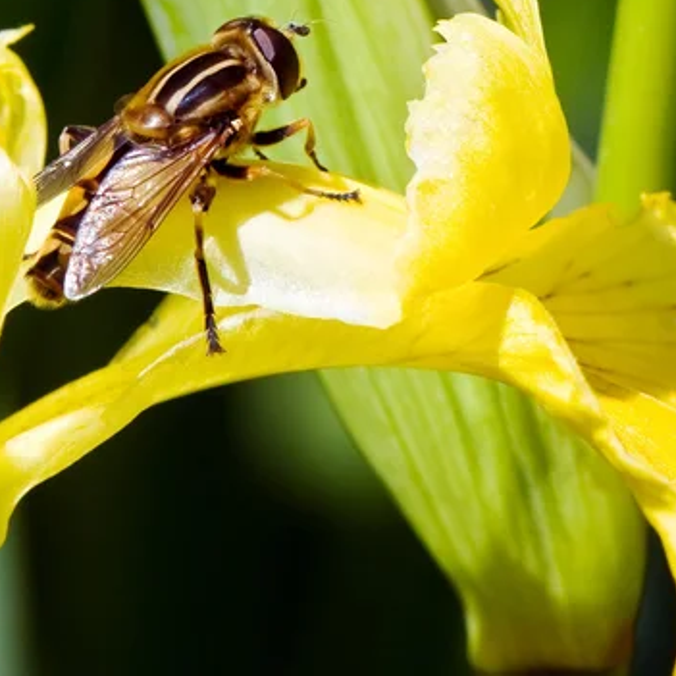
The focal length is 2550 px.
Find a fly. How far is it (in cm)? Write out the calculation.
Pixel: (168, 160)
Edge pixels: (29, 295), (303, 26)
Span in pixels = √((303 − 29)² + (295 − 26)²) = 384 px
Actual span ≈ 1.2 cm
Distance = focal length × actual span ÷ span in pixels = 2550 × 1.2 ÷ 384 = 8.0 cm
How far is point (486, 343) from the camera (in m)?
0.070
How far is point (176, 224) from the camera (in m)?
0.075
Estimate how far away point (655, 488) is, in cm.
6.6
